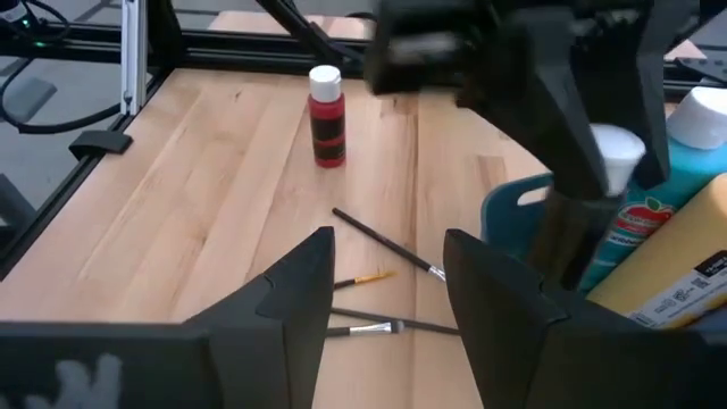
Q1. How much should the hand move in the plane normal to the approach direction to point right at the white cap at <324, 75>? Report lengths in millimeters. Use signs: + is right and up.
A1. (-43, 50)

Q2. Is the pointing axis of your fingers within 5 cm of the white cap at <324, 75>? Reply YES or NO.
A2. NO

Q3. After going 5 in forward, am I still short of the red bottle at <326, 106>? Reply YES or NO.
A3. YES

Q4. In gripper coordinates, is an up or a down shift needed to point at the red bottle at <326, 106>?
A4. up

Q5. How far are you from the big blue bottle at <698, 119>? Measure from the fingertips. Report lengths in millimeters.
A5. 195

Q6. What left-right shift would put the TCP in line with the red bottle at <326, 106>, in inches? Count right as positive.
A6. -1.6

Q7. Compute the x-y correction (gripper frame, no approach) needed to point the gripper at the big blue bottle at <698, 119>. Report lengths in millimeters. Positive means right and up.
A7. (166, 31)

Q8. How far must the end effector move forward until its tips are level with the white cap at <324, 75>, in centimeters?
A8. 24.4

